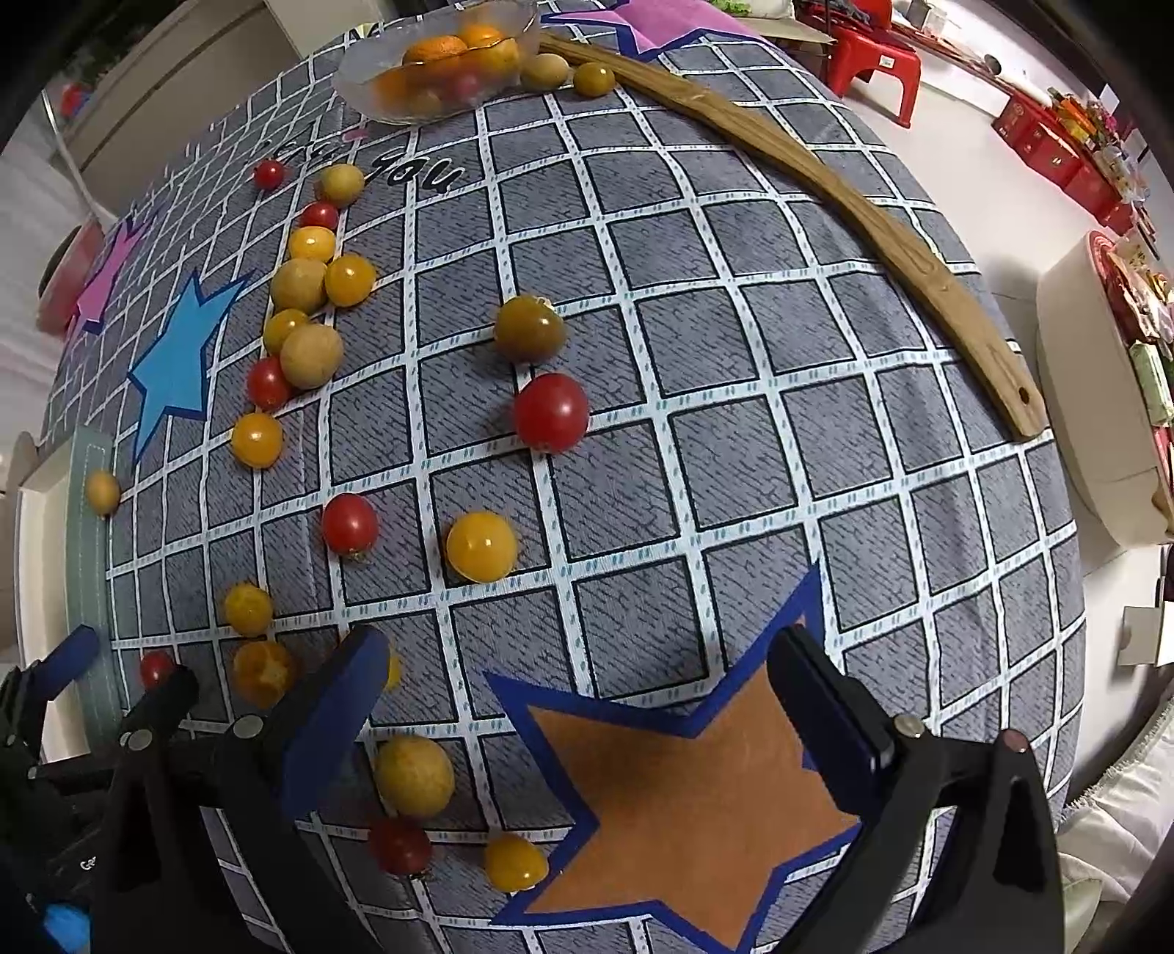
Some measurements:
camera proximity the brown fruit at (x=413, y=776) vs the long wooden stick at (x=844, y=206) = brown fruit
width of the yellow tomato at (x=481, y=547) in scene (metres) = 0.022
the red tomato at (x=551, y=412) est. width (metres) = 0.023
